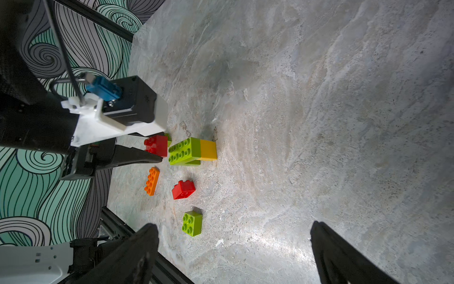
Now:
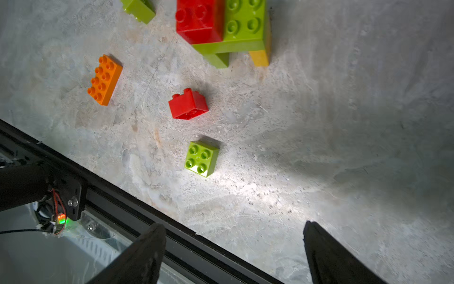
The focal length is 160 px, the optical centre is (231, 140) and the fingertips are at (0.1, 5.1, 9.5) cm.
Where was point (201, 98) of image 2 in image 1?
[190, 183]
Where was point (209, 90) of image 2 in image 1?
[195, 177]
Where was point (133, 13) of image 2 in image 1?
[162, 143]
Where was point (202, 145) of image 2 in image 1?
[190, 213]
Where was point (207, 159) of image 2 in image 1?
[192, 223]
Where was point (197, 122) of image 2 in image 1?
[191, 198]
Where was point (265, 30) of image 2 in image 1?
[196, 150]
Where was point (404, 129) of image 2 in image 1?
[292, 184]
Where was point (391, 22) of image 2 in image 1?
[267, 121]
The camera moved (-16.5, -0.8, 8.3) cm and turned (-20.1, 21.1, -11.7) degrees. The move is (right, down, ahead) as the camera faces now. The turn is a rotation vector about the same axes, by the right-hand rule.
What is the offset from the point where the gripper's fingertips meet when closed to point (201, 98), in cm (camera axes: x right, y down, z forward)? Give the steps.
In image 1: (190, 183)
Lens distortion: small
Without the rotation = (190, 183) rotated by (20.1, -21.1, 11.7) degrees = (115, 111)
Disparity in x = 115 − 201 = -86 px
Pixels from centre = 115 − 231 = -116 px
Depth = (focal length × move right − pixels from centre × move ahead) ÷ disparity = (160 × (-16.5) − (-116) × 8.3) ÷ (-86) = (-2640 − (-962.8)) ÷ (-86) = -1677.2 ÷ (-86) = 19.5 cm
Right of the camera ≈ -3.6 cm
Down from the camera ≈ -4.7 cm
Offset = (right, down, depth) − fingertips = (-3.6, -4.7, 19.5) − (0.1, 5.1, 9.5) = (-3.7, -9.8, 10.0) cm
Between the fingers? no
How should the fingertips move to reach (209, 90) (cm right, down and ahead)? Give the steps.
In image 1: (195, 177)
Lens distortion: small
Without the rotation = (195, 177) rotated by (20.1, -21.1, 11.7) degrees = (123, 105)
Disparity in x = 123 − 209 = -86 px
Pixels from centre = 123 − 231 = -108 px
Depth = (focal length × move right − pixels from centre × move ahead) ÷ disparity = (160 × (-16.5) − (-108) × 8.3) ÷ (-86) = (-2640 − (-896.4)) ÷ (-86) = -1743.6 ÷ (-86) = 20.3 cm
Right of the camera ≈ -2.8 cm
Down from the camera ≈ -5.9 cm
Offset = (right, down, depth) − fingertips = (-2.8, -5.9, 20.3) − (0.1, 5.1, 9.5) = (-2.9, -11.0, 10.8) cm
Between the fingers? no
